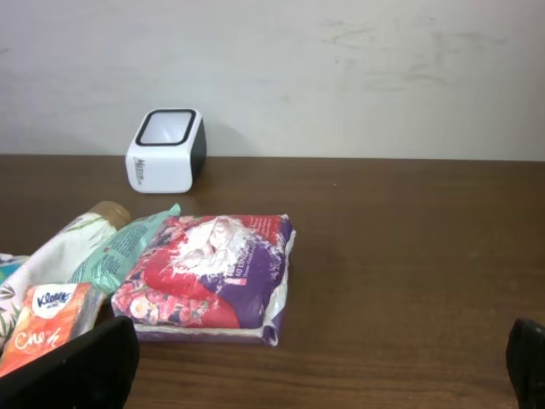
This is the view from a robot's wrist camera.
Quick sanity check: is the orange packet seen at (57, 316) closer than 0.1 m to the end effector tips?
=> no
What advance is still needed to bring the fingertips level with the mint-green packet seen at (106, 267)? A rough figure will do.
=> 0.18 m
left shift needed to align gripper with the mint-green packet seen at (106, 267)?
=> yes
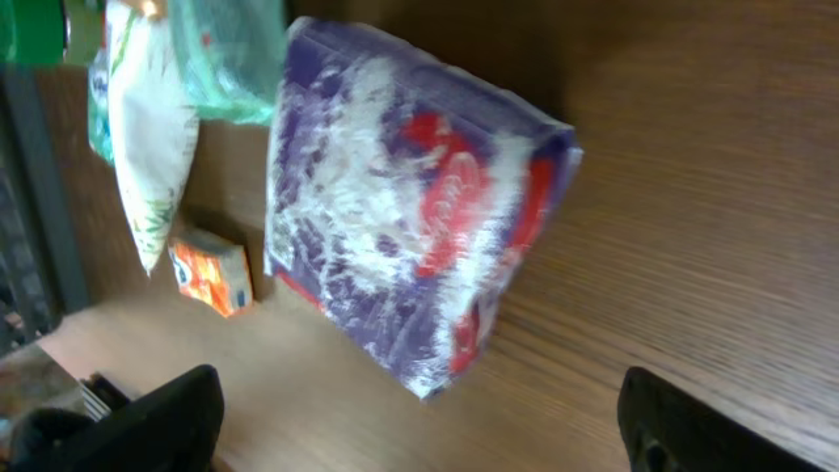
Quick sanity check: is the orange packet seen at (207, 260) closer than 0.49 m to the end effector tips?
=> yes
